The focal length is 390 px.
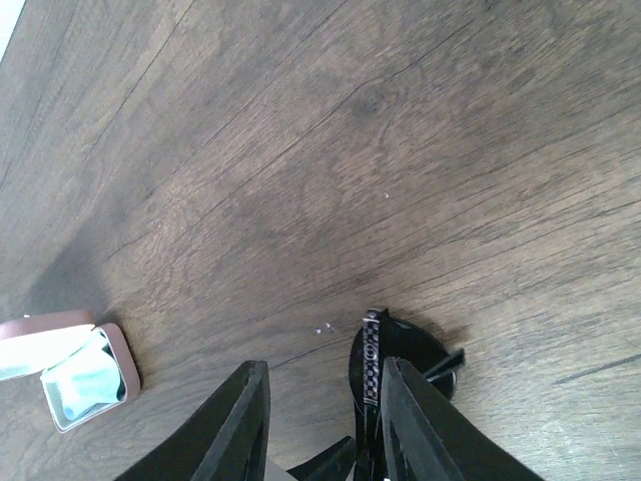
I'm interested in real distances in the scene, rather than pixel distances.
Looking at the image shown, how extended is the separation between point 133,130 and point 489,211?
265mm

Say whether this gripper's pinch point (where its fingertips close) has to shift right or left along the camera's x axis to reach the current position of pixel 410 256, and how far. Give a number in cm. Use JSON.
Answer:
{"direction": "right", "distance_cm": 4.4}

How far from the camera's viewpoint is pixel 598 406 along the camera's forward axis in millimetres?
157

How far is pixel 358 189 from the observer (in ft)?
0.67

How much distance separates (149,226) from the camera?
0.30 metres

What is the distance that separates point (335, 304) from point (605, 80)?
6.14 inches

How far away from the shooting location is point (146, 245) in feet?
1.02

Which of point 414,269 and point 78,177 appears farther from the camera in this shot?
point 78,177

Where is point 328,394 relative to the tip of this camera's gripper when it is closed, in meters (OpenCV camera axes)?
(0.004, 0.057, 0.136)

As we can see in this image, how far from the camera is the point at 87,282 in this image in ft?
1.21

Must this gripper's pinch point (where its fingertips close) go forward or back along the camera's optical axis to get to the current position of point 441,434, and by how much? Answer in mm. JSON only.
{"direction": "back", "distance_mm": 35}

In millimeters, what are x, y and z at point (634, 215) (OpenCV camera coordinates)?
(117, -9, 144)

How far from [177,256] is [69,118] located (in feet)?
0.60

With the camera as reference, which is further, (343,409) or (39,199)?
(39,199)

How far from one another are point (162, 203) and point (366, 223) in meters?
0.17

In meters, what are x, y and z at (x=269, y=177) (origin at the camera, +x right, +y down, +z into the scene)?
(-0.029, -0.037, 0.234)

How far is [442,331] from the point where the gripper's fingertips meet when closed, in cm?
11.1

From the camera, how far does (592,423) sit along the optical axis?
159 millimetres

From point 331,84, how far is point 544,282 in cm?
13.9

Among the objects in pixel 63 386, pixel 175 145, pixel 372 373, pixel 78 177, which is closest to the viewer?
pixel 372 373

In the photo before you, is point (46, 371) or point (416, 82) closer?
point (416, 82)

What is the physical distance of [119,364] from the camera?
0.33 metres

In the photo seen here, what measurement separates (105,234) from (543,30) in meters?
0.34

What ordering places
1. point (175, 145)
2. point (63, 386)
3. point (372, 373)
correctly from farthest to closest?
point (63, 386), point (175, 145), point (372, 373)

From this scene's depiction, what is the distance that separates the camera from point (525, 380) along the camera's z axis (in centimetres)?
17.1

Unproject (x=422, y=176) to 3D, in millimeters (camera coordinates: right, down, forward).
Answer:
(49, -30, 185)

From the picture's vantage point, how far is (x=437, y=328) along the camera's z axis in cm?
19.0
